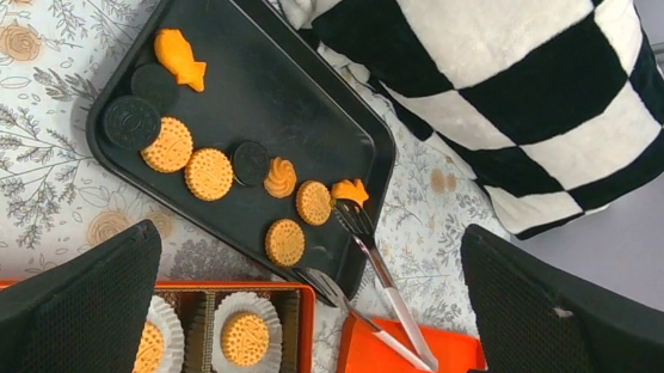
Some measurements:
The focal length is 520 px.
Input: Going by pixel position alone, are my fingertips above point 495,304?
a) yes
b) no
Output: a
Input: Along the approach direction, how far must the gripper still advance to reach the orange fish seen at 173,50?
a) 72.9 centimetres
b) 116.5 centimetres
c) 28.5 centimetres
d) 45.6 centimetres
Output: c
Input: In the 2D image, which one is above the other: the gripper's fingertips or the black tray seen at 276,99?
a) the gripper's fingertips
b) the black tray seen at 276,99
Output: b
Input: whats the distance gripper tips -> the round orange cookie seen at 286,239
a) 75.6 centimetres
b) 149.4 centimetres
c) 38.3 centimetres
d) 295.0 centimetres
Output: c
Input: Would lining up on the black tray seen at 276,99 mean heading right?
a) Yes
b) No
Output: b
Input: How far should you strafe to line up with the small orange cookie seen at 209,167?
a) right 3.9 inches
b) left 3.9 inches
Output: b
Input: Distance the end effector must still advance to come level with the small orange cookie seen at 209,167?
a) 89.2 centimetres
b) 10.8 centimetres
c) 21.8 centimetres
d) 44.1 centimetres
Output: c
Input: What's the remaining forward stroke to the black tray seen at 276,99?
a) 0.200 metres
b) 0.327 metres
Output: b
